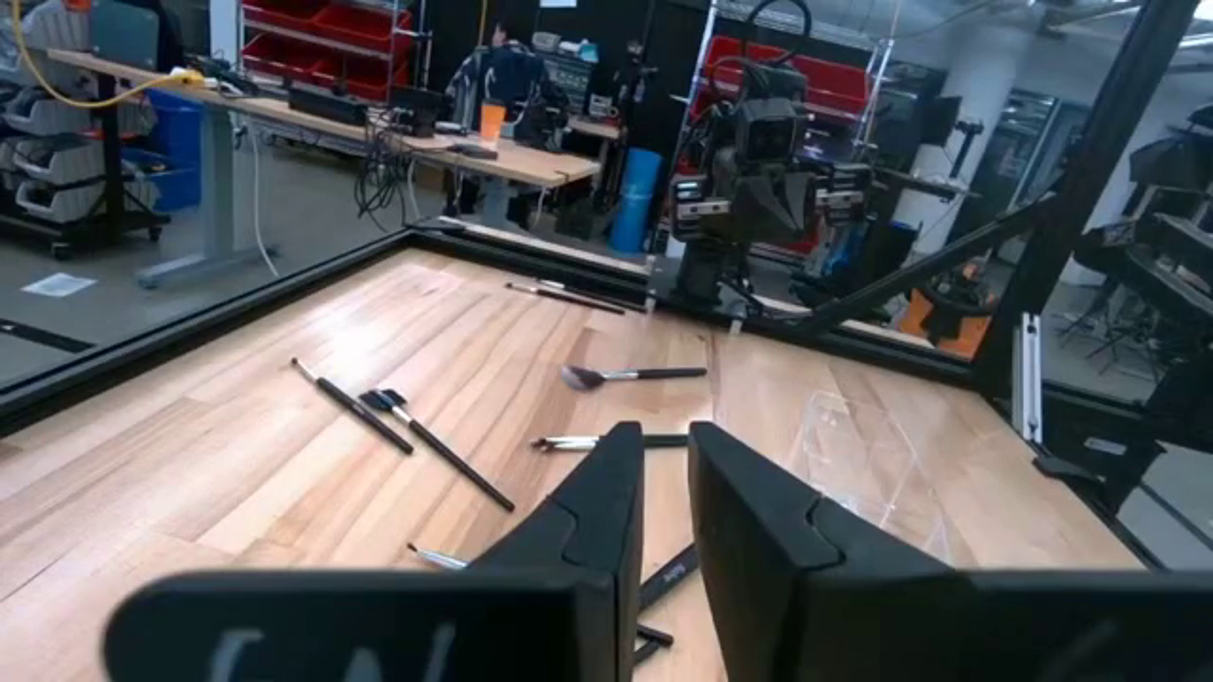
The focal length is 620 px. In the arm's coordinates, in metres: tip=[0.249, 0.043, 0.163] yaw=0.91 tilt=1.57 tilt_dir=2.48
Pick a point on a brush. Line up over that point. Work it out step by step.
Brush: pixel (582, 379)
Going straight down, the gripper lands: below the picture
Error right in the picture ≈ 0.000 m
Error up in the picture ≈ 0.400 m
Picture right, in the arm's axes = (cos(yaw), sin(yaw)) = (cos(0.91), sin(0.91)) = (0.614, 0.790)
Picture up, in the arm's axes = (-sin(yaw), cos(yaw)) = (-0.790, 0.614)
Move = error right × picture right + error up × picture up = 0.000 × (0.614, 0.790) + 0.400 × (-0.790, 0.614) = (-0.316, 0.246) m
Target = tip + move = (0.249, 0.043) + (-0.316, 0.246) = (-0.067, 0.289) m
Distance to move = √((-0.316)² + 0.246²) = 0.400 m
Lined up before moving (within 0.02 m)? 0.400 ≥ 0.02, so no
